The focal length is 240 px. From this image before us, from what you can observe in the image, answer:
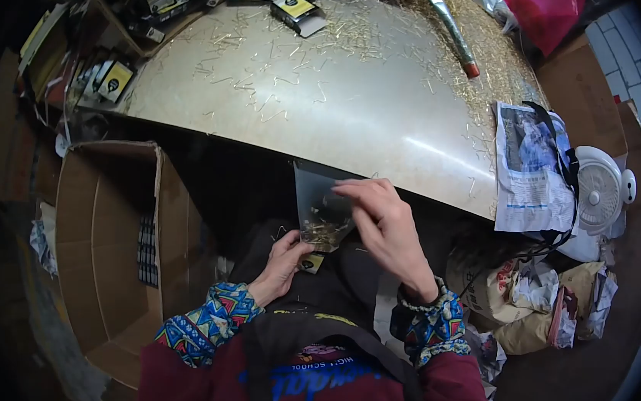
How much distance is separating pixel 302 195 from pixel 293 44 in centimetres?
25.5

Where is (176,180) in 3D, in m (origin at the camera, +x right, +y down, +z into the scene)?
(-0.289, -0.040, 0.410)

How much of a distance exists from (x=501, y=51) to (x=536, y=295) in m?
0.922

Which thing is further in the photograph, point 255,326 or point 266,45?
point 266,45

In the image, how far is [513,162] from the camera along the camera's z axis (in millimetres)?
363

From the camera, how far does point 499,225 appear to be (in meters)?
0.361

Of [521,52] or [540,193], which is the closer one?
[540,193]

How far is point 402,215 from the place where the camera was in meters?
0.238

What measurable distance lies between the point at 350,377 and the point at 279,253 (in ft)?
0.778

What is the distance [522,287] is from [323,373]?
93.6 cm

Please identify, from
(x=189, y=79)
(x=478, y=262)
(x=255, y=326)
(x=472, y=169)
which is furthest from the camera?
(x=478, y=262)

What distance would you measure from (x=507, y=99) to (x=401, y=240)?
0.485 meters

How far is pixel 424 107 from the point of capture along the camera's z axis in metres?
0.355

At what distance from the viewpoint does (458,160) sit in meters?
0.362

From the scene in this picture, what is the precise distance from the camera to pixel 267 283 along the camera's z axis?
0.355 meters

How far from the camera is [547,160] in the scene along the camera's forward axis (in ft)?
1.029

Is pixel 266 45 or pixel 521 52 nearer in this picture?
pixel 266 45

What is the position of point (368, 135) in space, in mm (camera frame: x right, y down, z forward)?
(72, -97, 340)

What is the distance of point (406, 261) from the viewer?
0.237 meters

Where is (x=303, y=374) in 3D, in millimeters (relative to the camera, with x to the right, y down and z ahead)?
(-20, 184, 199)

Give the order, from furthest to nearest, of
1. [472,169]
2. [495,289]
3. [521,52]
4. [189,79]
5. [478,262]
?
[478,262], [495,289], [521,52], [472,169], [189,79]

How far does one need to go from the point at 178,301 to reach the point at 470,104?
73.2 centimetres

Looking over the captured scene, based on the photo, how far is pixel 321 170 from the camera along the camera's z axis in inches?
13.51
